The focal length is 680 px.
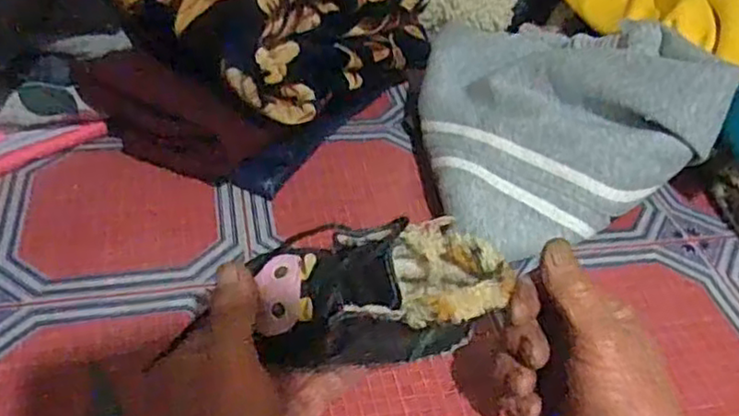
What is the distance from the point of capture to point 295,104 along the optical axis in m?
0.473

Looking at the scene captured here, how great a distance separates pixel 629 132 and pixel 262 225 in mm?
268

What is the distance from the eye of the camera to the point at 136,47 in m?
0.527

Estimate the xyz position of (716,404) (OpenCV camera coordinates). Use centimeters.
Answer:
(20.9, 11.8, 40.5)

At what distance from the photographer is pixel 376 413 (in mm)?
373

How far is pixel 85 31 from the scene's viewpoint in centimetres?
50.5

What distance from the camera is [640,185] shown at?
0.485 meters

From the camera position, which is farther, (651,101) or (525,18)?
(525,18)

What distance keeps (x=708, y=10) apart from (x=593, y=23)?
0.347ft

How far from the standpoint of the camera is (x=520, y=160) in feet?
1.600

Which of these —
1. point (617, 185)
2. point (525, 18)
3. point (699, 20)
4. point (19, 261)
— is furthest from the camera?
point (525, 18)

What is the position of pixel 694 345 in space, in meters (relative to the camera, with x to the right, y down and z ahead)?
(0.211, 0.089, 0.436)

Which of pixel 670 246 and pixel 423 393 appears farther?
pixel 670 246

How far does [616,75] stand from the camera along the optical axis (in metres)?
0.499

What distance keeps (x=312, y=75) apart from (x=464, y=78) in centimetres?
14.7

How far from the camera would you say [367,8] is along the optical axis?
0.495 metres

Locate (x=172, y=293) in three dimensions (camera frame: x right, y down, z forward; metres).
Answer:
(-0.123, 0.053, 0.425)

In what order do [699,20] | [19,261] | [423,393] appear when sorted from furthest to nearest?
[699,20] → [19,261] → [423,393]

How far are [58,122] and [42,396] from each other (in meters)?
0.221

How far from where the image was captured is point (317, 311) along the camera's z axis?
309mm

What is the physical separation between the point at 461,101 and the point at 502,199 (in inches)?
4.10

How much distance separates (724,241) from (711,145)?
0.084m

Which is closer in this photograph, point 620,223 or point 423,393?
point 423,393
